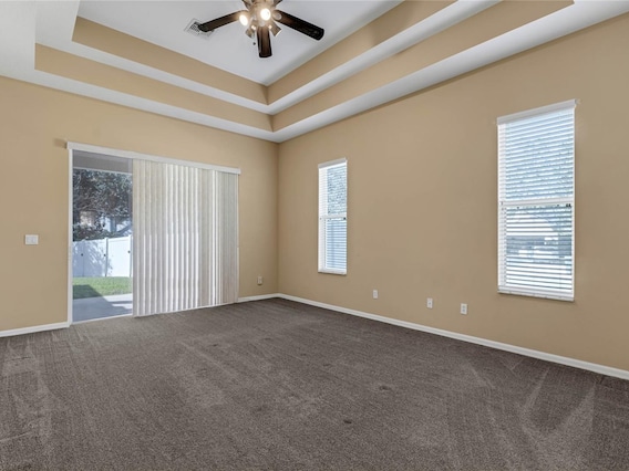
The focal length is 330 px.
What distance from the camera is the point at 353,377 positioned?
2784 millimetres

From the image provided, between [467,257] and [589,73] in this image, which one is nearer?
[589,73]

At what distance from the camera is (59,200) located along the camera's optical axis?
430cm

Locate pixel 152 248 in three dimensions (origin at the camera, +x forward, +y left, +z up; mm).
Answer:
(5030, 2440, -192)

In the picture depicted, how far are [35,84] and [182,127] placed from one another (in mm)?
1794

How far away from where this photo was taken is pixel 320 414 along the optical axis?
2.21 m

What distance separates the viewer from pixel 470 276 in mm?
3714

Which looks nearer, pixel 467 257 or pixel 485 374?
pixel 485 374

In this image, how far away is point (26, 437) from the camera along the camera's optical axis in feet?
6.48

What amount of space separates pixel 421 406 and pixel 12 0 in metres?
4.39

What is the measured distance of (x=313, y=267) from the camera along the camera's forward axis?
5.80 meters

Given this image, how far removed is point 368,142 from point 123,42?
331 cm

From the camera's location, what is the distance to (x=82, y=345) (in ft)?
11.9

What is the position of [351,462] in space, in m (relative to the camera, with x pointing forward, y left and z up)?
(1.74, -0.20, -1.19)

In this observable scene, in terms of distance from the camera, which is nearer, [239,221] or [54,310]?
[54,310]

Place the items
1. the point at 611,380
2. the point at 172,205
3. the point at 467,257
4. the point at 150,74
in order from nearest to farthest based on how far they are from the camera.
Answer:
the point at 611,380, the point at 467,257, the point at 150,74, the point at 172,205

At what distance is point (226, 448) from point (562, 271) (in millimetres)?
3192

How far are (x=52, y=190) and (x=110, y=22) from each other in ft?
7.07

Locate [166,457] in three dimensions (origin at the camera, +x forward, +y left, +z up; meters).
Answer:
(1.79, 0.79, -1.19)

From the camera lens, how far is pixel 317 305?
5675 millimetres

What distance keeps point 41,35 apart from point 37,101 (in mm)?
913

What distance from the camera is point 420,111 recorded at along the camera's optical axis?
419 cm

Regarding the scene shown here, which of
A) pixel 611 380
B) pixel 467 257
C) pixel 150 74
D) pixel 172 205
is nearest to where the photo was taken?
pixel 611 380
